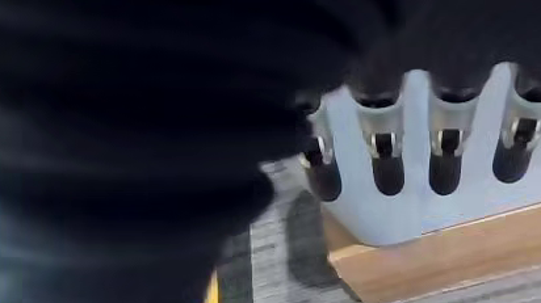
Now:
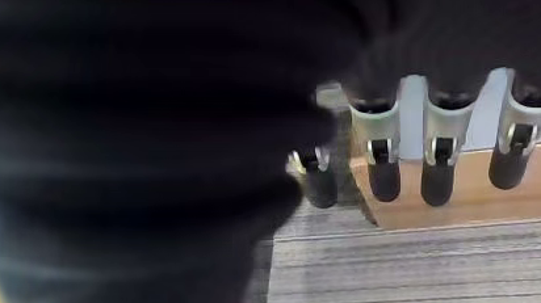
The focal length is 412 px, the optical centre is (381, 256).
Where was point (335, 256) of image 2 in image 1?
out of view
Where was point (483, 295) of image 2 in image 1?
out of view
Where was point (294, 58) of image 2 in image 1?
on the gripper
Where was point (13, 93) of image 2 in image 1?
on the gripper
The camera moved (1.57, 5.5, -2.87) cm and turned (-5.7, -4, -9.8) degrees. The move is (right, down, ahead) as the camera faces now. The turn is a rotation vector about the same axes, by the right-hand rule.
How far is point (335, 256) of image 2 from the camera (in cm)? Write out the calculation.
Same point in image 1: out of view, so can't triangulate
Depth by eye ≈ 64.7 cm
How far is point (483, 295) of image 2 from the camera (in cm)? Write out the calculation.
Same point in image 1: out of view, so can't triangulate
Depth by eye ≈ 58.5 cm
